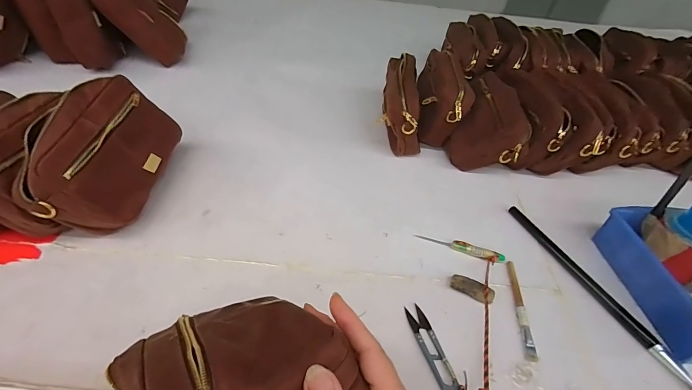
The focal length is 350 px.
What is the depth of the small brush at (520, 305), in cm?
42.1
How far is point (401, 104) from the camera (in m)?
0.600
